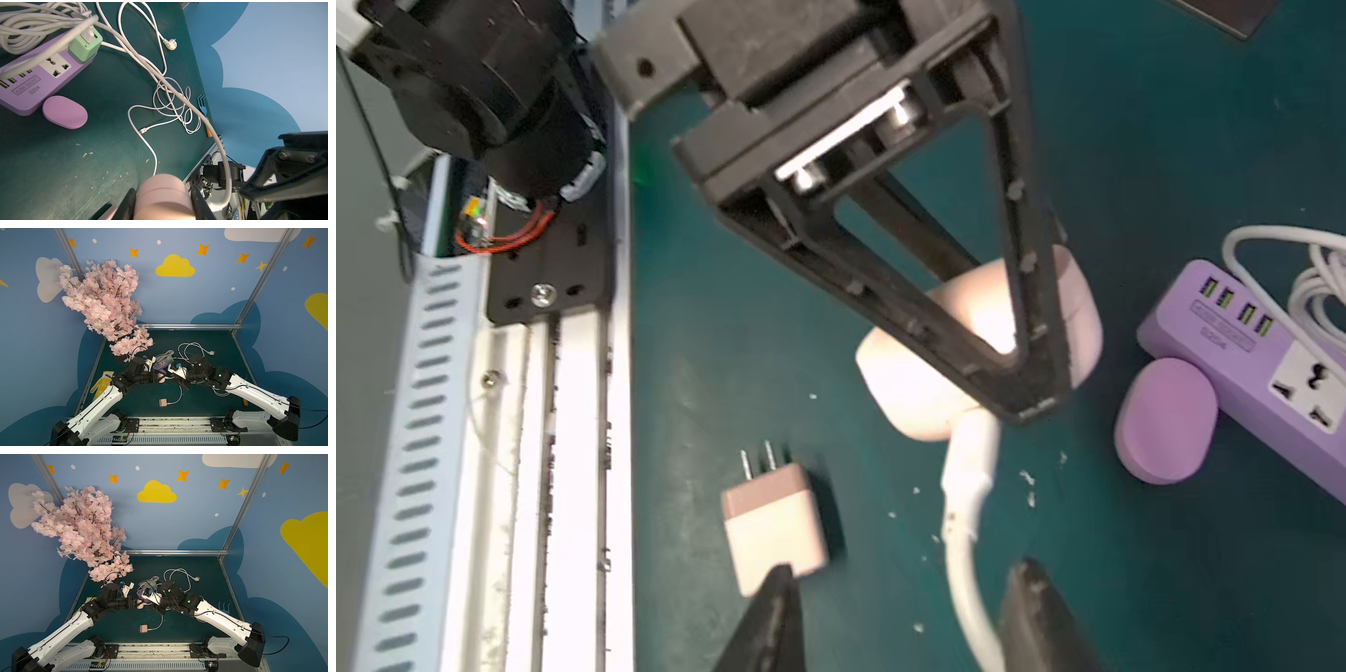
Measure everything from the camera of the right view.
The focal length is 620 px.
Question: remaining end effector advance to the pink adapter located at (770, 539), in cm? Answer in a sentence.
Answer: Only counting the approach direction, the pink adapter located at (770, 539) is forward of the fingertip plane by 14.5 cm.

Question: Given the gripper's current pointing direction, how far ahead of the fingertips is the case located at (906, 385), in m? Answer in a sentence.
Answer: Only counting the approach direction, the case located at (906, 385) is forward of the fingertip plane by 0.062 m.

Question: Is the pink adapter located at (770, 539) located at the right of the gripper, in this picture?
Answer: no

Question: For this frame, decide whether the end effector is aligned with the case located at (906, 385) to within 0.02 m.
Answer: yes

